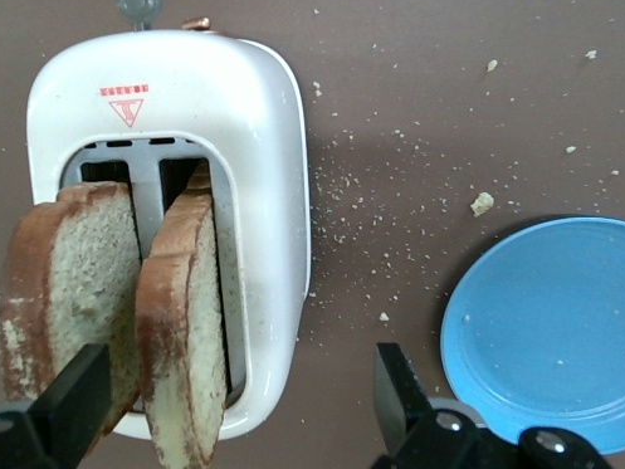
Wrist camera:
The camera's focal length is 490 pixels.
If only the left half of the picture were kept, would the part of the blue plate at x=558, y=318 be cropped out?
yes

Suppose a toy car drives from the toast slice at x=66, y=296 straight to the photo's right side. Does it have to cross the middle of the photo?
yes

